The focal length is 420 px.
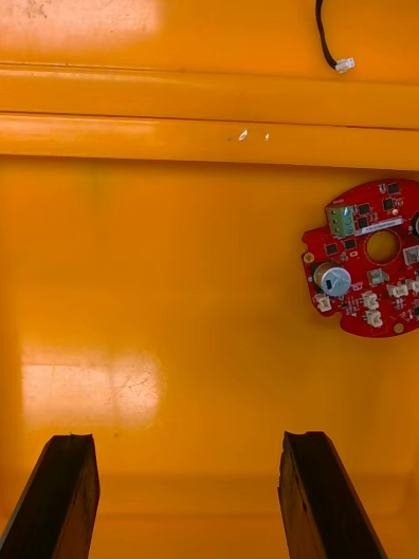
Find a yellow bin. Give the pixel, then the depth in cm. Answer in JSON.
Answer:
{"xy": [159, 293], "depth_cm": 24.7}

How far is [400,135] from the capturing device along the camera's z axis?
6.20 inches

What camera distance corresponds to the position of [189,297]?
0.249 meters

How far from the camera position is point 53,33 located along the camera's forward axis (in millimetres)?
189

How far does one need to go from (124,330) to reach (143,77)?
155 mm

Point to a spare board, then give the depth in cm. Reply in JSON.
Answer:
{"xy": [382, 257], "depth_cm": 24.4}

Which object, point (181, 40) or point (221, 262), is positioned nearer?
point (181, 40)

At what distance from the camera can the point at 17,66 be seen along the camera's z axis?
19.3 cm

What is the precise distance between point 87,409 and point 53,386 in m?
0.028

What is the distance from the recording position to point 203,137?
154mm

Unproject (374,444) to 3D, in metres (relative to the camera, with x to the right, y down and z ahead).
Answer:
(0.116, 0.116, 0.304)

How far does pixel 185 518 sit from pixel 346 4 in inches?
13.63

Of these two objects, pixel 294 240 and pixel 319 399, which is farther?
pixel 319 399

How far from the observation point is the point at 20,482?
300 millimetres

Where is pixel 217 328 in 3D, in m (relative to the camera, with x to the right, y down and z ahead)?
(0.005, 0.029, 0.258)

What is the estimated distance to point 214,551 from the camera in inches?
12.01

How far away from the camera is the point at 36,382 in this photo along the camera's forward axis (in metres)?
0.267

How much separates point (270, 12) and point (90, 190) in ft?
0.418
